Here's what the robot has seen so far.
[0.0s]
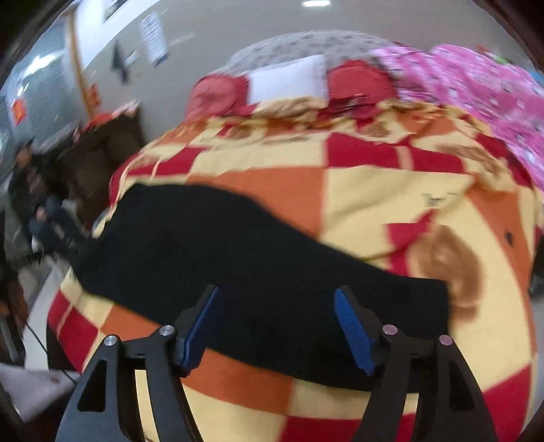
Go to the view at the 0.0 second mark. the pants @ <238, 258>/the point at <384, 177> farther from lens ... the point at <384, 177>
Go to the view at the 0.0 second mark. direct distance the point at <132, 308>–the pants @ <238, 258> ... 157 mm
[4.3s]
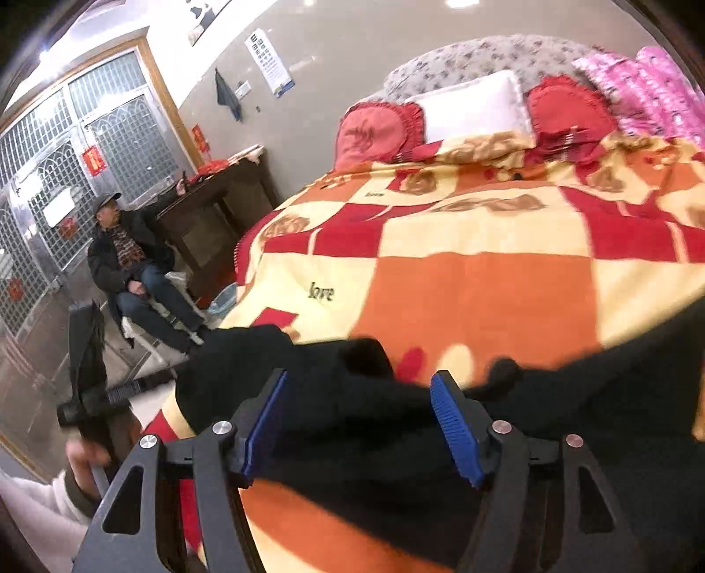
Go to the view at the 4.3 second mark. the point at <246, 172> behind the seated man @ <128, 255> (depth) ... 397 mm
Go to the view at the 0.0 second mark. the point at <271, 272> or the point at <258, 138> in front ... the point at <271, 272>
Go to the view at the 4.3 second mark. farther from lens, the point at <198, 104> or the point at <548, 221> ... the point at <198, 104>
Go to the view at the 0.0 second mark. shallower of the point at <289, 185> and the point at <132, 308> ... the point at <132, 308>
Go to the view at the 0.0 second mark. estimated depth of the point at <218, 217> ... 272 mm
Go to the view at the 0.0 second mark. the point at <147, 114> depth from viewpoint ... 1381 mm
